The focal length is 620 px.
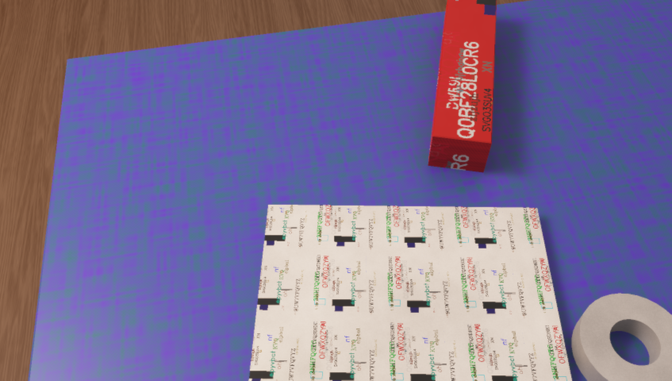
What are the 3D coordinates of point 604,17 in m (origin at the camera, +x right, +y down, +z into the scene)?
(0.273, -0.176, 0.632)

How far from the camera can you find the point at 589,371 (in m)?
0.404

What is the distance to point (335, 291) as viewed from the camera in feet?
1.445

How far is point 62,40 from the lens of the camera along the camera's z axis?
1924 mm

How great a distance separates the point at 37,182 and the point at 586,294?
1489 mm

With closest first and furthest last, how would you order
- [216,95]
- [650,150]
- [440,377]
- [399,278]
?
[440,377], [399,278], [650,150], [216,95]

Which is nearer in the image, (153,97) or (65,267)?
(65,267)

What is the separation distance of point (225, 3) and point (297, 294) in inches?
68.97

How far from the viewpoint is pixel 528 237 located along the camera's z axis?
18.28 inches

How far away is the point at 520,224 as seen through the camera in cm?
47.2

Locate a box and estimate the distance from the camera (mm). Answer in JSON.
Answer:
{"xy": [465, 86], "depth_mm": 522}

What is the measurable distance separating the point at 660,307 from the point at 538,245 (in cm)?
8.9

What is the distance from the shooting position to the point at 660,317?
416 millimetres

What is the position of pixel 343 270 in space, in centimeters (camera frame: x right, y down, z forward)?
(0.6, 5.8, 45.0)

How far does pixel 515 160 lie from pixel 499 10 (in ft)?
0.655

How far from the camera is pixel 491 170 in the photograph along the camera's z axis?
0.517 m

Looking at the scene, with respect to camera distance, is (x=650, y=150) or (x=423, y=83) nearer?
(x=650, y=150)

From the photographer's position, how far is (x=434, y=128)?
19.46 inches
